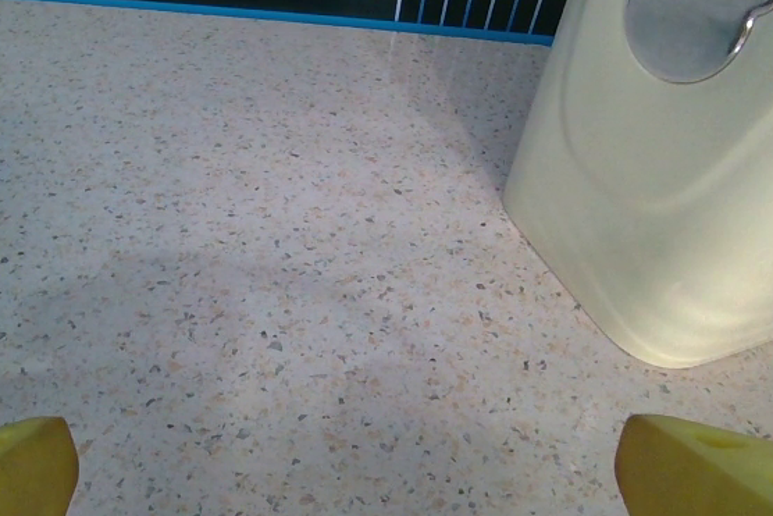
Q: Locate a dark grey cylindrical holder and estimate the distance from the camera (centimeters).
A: no dark grey cylindrical holder visible
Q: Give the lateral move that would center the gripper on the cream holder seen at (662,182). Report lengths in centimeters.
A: right by 10.5 cm
